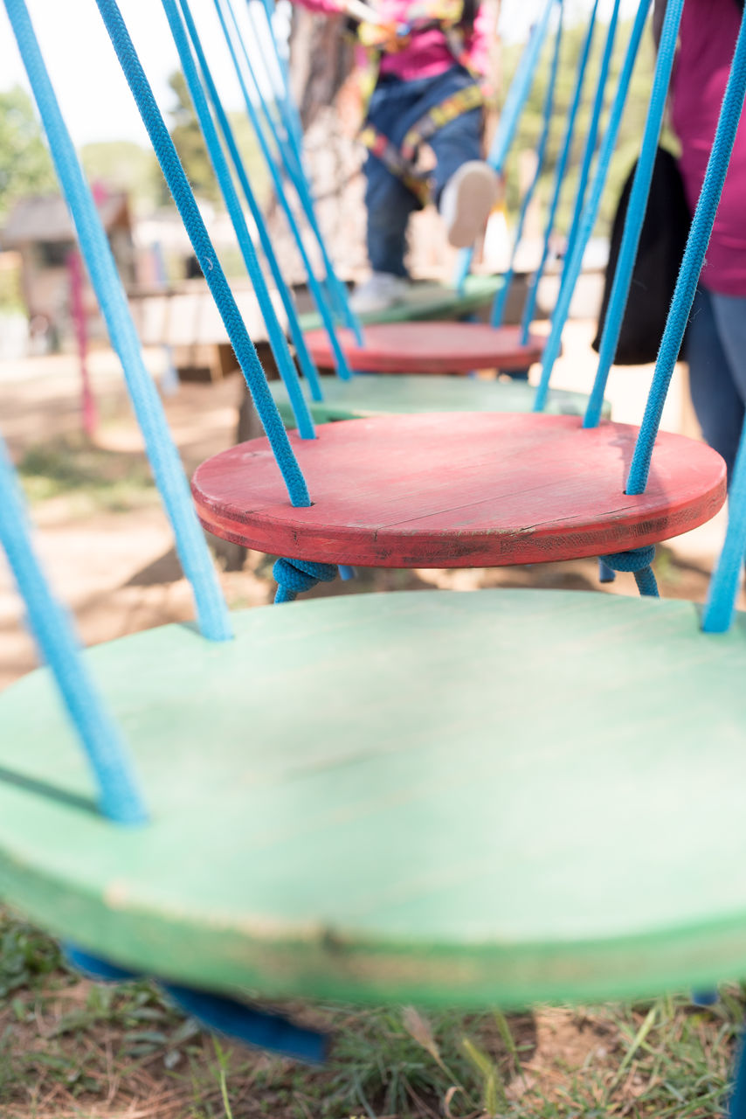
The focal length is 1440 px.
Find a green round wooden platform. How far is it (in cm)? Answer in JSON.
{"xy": [424, 396], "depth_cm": 169.3}
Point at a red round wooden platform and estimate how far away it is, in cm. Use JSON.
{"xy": [457, 492], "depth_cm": 120.3}
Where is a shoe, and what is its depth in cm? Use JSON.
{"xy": [469, 202], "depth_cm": 231.0}
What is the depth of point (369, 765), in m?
0.937
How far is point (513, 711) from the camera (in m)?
0.975
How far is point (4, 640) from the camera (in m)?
2.310
